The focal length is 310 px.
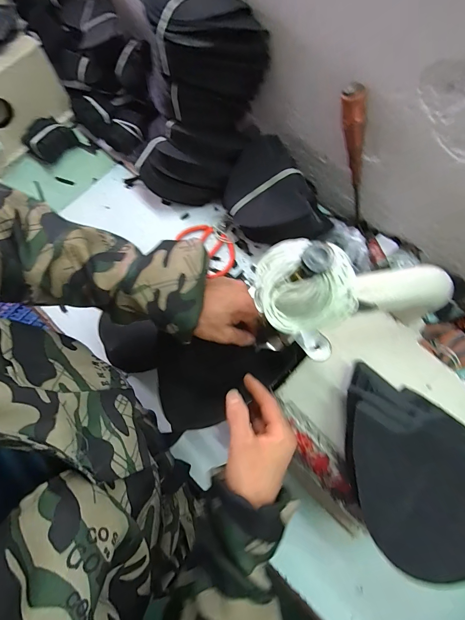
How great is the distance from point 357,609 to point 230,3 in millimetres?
857

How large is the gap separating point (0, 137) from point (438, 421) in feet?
2.980

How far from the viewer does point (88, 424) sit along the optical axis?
0.281 meters

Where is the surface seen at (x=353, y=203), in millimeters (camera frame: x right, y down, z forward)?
(226, -198, 583)

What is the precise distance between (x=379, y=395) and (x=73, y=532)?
1.043 ft

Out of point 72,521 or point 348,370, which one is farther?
point 348,370

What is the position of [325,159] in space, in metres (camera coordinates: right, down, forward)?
(0.164, -0.265, 0.553)

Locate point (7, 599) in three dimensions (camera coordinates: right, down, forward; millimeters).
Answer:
(-109, 140, 152)

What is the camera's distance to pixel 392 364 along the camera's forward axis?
40.8cm

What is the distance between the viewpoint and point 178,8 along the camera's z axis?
399mm

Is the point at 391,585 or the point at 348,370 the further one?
the point at 391,585

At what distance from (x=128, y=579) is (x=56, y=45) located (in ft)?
2.891

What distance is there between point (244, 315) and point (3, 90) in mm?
655

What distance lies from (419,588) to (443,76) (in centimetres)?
66.1

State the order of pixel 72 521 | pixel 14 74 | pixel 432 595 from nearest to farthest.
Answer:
pixel 72 521, pixel 432 595, pixel 14 74

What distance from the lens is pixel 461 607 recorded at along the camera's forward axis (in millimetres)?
435

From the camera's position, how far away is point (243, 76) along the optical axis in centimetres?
47.8

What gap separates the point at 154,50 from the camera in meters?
0.439

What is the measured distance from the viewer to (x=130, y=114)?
65.1cm

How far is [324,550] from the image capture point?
47.6cm

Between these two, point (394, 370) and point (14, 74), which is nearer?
point (394, 370)

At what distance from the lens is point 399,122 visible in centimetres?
41.3

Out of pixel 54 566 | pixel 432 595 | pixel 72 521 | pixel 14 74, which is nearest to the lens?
pixel 54 566
